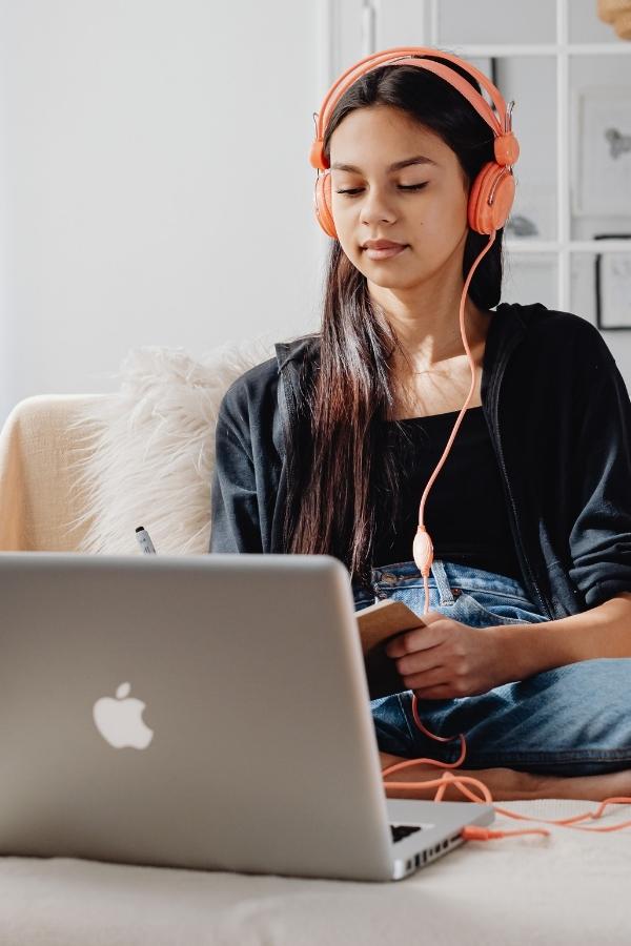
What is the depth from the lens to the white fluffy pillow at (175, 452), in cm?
209.8
